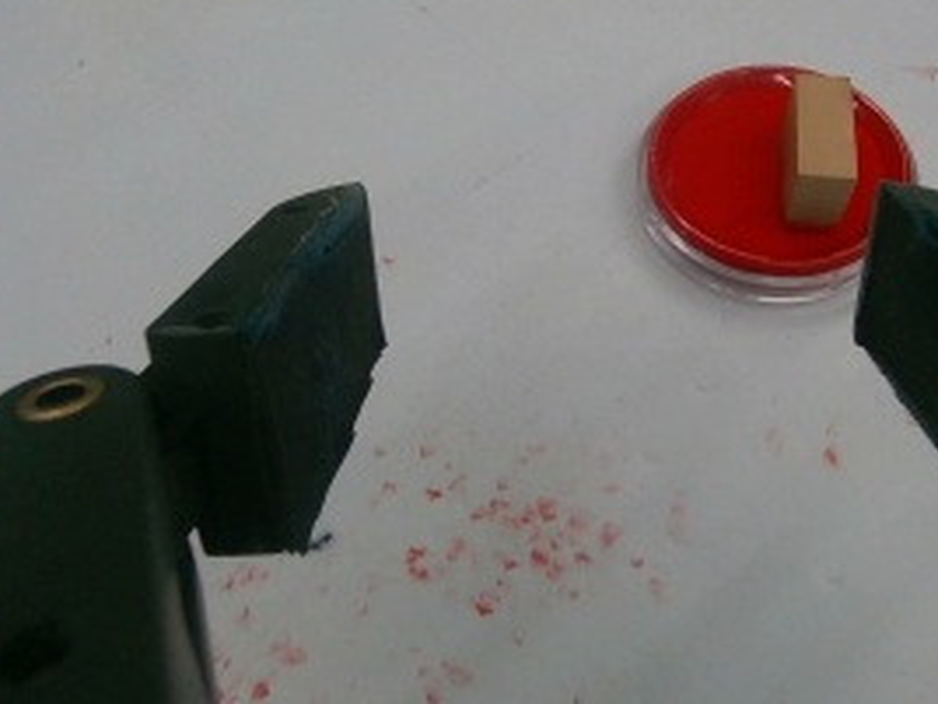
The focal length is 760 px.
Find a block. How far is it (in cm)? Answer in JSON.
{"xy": [824, 148], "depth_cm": 19.2}
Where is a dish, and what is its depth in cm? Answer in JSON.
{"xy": [726, 176], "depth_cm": 22.0}
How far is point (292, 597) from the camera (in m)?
0.180
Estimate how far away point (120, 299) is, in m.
0.226
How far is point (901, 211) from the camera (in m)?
0.099
